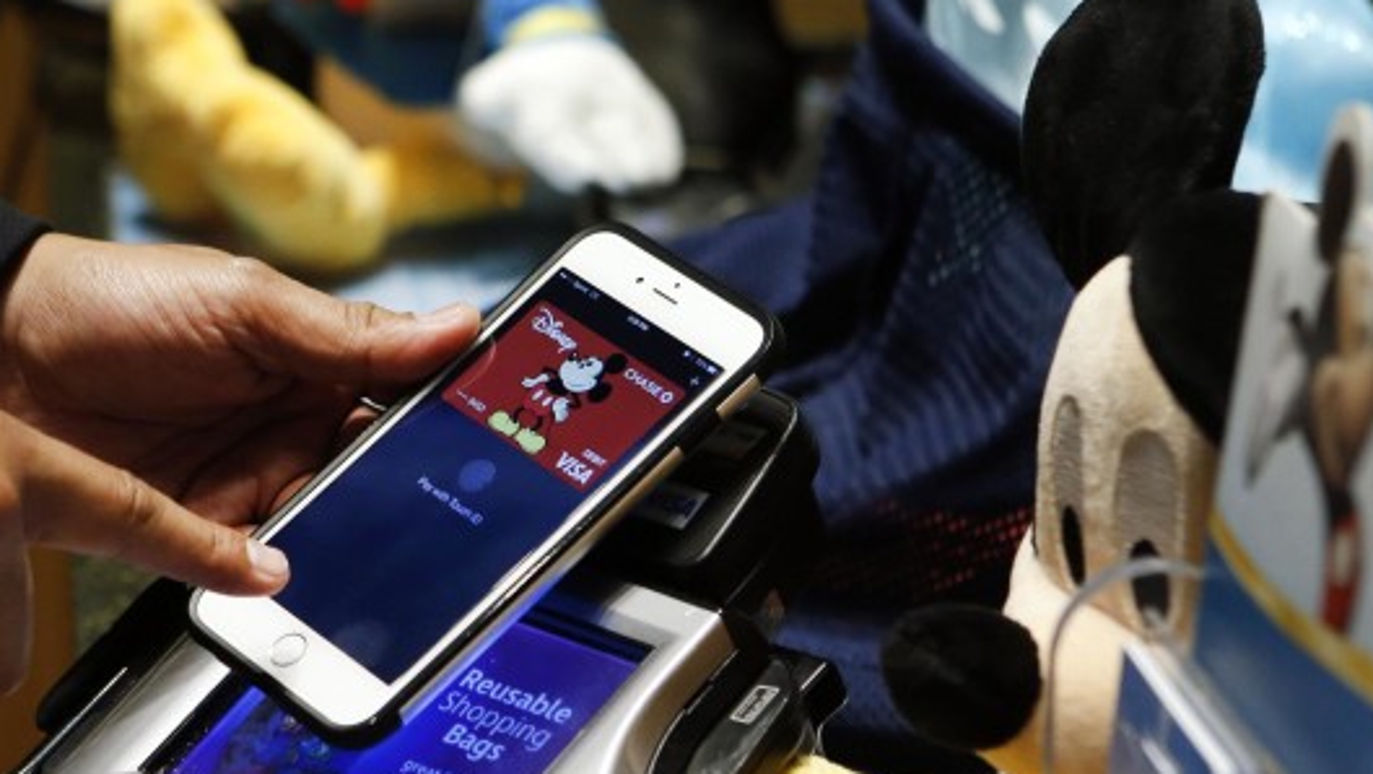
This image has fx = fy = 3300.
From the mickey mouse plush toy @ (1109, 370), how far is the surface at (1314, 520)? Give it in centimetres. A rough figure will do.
10 centimetres
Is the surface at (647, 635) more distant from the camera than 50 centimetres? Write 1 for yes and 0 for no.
1
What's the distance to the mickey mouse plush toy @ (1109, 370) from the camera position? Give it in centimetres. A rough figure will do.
65 centimetres
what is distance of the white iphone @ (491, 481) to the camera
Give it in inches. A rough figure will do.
30 inches
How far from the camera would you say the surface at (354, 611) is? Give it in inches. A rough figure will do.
29 inches
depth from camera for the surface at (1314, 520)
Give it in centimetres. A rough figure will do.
56 centimetres
